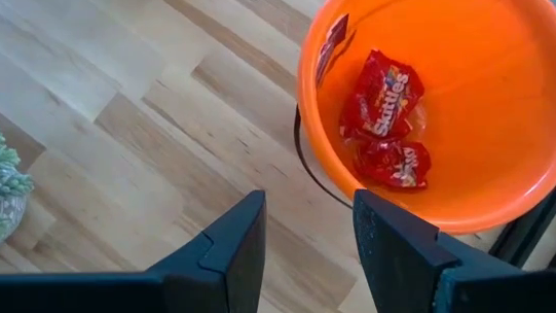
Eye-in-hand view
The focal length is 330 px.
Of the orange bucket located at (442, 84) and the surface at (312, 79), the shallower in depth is the surface at (312, 79).
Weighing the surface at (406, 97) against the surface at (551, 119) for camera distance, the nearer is the surface at (551, 119).
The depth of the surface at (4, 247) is 30.5cm.
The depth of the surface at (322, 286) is 31.2cm.
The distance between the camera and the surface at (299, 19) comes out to 32.5cm.
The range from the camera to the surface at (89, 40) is 31.8cm.
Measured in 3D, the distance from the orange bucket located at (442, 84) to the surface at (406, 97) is 3.2cm.
